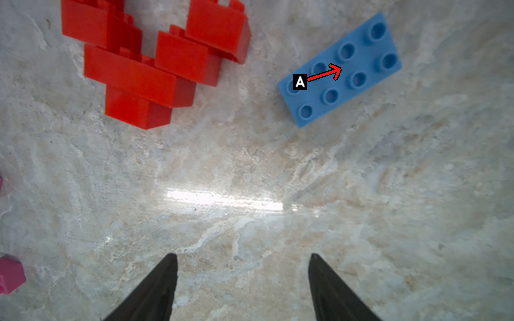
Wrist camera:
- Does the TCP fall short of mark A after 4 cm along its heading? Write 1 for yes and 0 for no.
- 1
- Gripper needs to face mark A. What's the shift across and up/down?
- Right by 5.4 cm and up by 8.5 cm.
